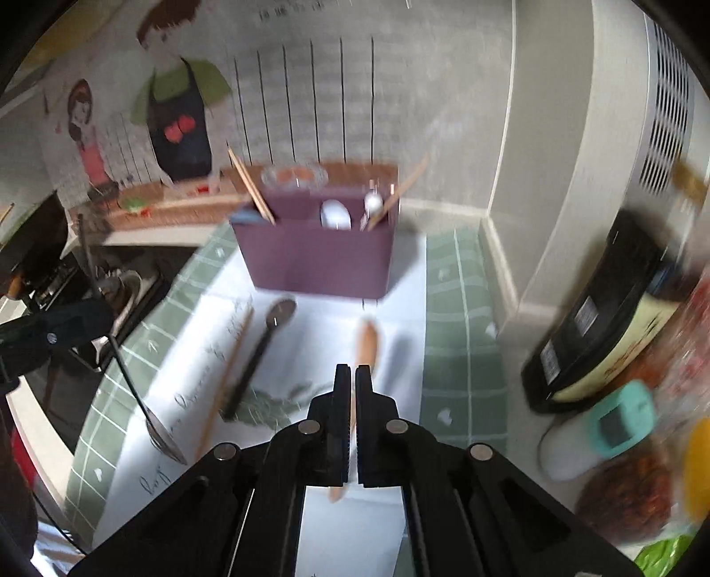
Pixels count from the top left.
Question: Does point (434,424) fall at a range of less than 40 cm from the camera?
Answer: yes

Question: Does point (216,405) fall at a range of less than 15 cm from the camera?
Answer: no

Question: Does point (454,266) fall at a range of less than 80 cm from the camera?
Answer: yes

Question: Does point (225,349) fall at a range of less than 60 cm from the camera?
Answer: yes

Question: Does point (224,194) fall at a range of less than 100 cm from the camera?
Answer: yes

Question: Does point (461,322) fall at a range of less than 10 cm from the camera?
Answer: no

